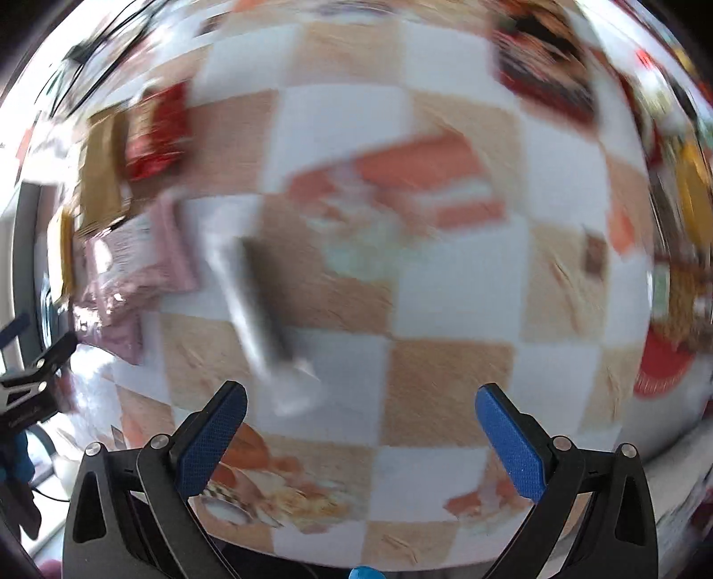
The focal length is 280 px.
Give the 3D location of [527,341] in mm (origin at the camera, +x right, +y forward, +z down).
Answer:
(82, 116, 18)

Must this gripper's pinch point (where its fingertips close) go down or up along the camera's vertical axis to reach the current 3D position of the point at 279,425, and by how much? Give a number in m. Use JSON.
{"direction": "down", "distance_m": 0.026}

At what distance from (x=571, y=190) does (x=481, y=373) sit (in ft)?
0.35

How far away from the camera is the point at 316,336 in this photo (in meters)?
0.12

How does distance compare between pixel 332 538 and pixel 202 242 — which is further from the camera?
pixel 332 538

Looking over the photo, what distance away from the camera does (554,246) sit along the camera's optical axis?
0.356 ft

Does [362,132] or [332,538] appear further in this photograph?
[332,538]

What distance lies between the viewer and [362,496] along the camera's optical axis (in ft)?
0.43

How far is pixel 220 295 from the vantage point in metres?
0.12

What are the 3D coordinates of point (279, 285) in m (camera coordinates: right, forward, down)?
(-0.035, 0.117, -0.008)

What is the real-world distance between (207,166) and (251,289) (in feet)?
0.23

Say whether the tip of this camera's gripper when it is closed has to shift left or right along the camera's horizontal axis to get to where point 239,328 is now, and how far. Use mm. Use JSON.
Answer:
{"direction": "left", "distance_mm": 58}

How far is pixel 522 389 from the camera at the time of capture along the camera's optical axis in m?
0.12

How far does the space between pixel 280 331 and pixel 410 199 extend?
81 millimetres

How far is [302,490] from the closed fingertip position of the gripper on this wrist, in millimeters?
82

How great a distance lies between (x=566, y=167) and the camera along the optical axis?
102mm

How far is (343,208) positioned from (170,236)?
93 mm

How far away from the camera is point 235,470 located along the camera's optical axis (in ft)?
0.44

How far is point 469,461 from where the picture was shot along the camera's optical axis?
4.97 inches

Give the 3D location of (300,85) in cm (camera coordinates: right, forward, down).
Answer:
(-3.0, 10.3, -10.9)

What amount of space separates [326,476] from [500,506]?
121 mm

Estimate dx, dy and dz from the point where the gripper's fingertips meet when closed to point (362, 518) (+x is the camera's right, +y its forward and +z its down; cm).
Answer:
(0.1, 0.6, 9.9)

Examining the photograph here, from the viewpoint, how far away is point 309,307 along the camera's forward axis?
0.388 ft

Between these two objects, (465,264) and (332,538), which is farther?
(332,538)

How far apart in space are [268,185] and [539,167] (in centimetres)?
13.2
